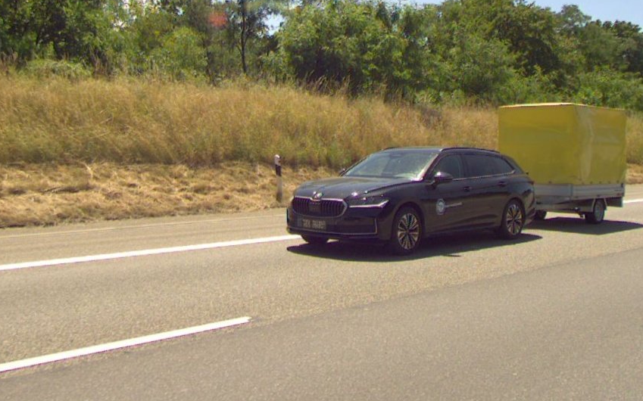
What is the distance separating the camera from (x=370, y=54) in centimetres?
2731

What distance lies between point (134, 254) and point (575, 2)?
5519cm

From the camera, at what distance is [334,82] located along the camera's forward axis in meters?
27.1

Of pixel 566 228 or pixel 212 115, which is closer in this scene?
pixel 566 228

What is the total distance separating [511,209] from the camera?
12.4 metres

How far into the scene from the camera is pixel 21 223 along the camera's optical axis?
41.4 ft

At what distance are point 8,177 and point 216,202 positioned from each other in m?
4.47

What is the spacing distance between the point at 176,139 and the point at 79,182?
148 inches

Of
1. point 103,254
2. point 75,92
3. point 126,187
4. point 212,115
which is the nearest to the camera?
point 103,254

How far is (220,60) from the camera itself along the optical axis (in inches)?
1617

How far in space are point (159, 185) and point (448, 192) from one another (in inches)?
290

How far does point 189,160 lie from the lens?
17.9 meters

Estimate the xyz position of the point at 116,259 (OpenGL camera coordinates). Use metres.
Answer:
(-2.61, -0.72, -9.37)

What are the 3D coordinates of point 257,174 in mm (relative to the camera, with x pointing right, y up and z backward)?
(-1605, 613, -18608)

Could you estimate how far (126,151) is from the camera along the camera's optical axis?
16.6 m

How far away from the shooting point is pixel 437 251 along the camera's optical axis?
10509 millimetres

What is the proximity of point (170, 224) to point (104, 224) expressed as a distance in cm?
118

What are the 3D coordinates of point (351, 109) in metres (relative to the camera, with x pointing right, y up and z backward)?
(0.89, 2.78, -23.97)

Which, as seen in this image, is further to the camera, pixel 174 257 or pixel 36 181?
pixel 36 181

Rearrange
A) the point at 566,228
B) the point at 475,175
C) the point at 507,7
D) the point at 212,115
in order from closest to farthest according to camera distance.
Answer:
the point at 475,175, the point at 566,228, the point at 212,115, the point at 507,7

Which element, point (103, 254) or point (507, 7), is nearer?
point (103, 254)

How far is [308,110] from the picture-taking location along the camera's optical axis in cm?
2254

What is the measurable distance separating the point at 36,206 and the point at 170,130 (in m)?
5.62
